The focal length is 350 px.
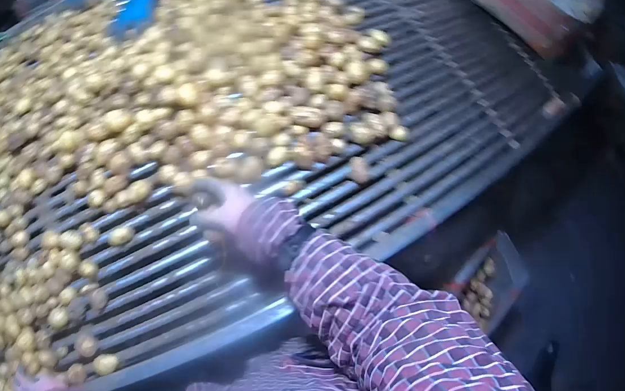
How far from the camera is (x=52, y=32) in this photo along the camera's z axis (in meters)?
0.660

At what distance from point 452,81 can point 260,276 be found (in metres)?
0.641

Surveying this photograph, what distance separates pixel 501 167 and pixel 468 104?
16.9cm

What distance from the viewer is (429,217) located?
1.958ft

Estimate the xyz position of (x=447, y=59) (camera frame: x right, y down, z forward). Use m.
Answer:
(0.365, -0.343, 0.814)

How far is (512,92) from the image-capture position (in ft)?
2.736

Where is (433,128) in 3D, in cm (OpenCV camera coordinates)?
(26.6, -14.1, 71.6)

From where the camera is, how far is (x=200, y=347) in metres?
0.487

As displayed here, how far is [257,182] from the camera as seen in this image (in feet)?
1.991

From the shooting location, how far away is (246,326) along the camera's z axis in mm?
503

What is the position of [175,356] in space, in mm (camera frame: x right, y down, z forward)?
(-206, 258, 479)

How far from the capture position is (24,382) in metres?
0.376

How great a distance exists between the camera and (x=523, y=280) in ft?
3.205

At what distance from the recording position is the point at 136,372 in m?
0.457

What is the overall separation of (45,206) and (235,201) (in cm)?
44.0

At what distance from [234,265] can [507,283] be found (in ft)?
2.852
